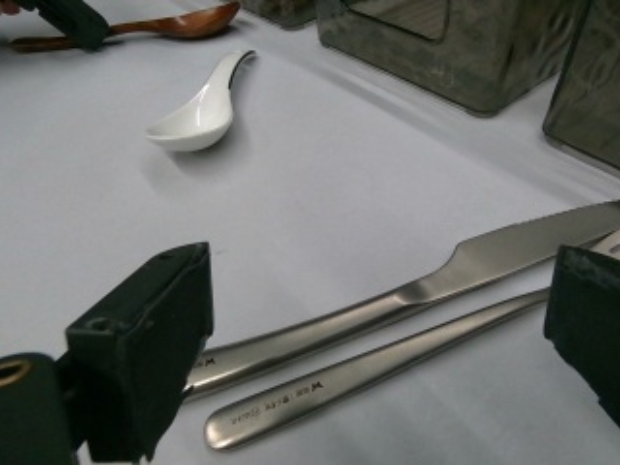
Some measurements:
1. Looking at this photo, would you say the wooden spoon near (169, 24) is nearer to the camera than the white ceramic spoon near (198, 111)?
No
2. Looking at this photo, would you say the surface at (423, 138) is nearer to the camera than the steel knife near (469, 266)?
No
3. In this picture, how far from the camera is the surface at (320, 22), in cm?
29.1 cm
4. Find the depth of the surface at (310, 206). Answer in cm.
19.4 cm
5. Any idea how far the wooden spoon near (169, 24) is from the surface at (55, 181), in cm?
16.8 cm
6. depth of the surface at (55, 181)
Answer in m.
0.234 m
